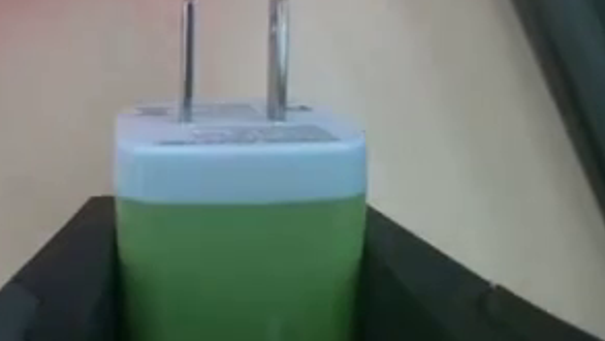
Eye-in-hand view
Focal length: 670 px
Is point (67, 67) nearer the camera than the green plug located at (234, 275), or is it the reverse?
That's the green plug located at (234, 275).

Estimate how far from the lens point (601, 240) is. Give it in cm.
Looks like 22 centimetres.

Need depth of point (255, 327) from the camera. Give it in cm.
About 9 centimetres from the camera.

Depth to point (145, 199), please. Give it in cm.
Roughly 8 centimetres.

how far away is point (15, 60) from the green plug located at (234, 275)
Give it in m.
About 0.13 metres, straight-line.

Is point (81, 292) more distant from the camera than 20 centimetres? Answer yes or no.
No

